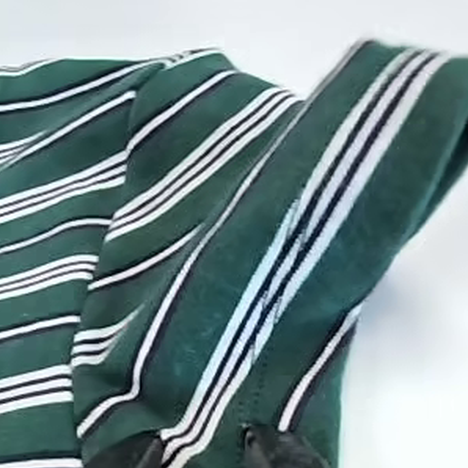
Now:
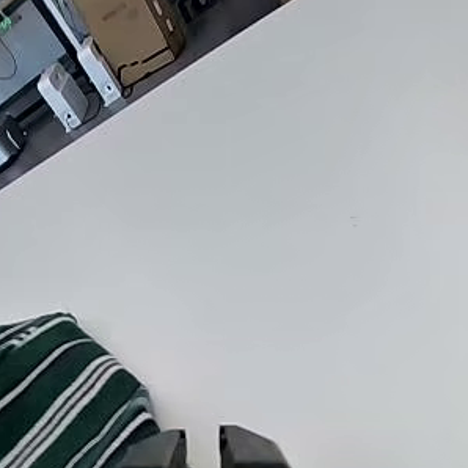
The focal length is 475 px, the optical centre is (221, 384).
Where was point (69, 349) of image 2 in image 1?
moved
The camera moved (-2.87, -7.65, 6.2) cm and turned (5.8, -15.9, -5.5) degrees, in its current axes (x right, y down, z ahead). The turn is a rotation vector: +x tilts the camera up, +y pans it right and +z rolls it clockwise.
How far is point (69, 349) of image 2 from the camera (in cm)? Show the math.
Same point in image 1: it moved, so can't triangulate
Depth by eye ≈ 17.0 cm
